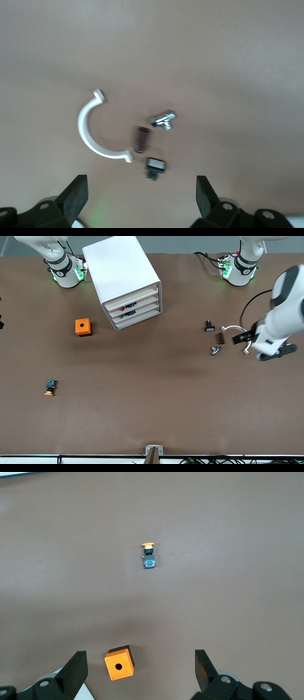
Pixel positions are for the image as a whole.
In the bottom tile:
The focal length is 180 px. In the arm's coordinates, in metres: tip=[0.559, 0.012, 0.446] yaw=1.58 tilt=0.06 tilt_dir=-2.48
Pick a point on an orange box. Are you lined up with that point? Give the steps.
Orange box: pixel (119, 663)
Spot straight below the gripper: (153, 595)
Offset right in the image ≈ -0.107 m
Offset up in the image ≈ -0.202 m
Image right, in the arm's axes = (cos(yaw), sin(yaw)) = (cos(1.58), sin(1.58)) = (-0.009, 1.000)
Image up, in the arm's axes = (-sin(yaw), cos(yaw)) = (-1.000, -0.009)
Move = offset right * image right + offset up * image up = -0.107 * (-0.009, 1.000) + (-0.202) * (-1.000, -0.009) = (0.203, -0.105) m
New position = tip + move = (0.559, 0.012) + (0.203, -0.105) = (0.762, -0.093) m
Length of the move = sqrt(0.203^2 + (-0.105)^2) = 0.229 m
Lined up (within 0.02 m)? 0.229 >= 0.02, so no
